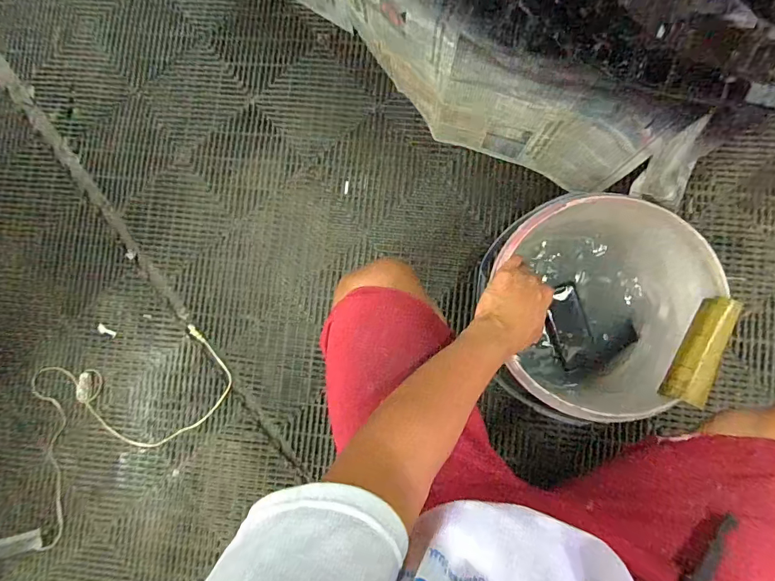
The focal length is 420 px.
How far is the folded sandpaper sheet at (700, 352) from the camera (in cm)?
54.4
